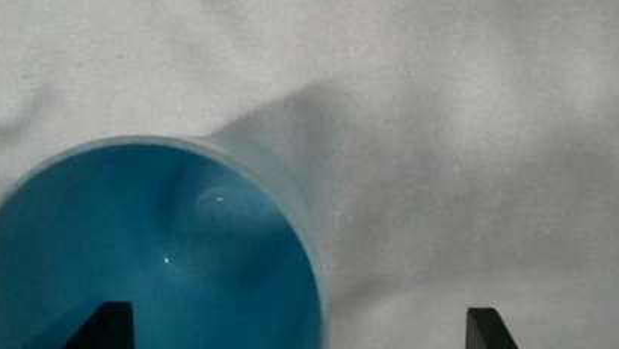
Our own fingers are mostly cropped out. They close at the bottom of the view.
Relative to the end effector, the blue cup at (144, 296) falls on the left.
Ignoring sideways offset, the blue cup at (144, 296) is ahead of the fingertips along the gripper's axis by 1.8 cm.
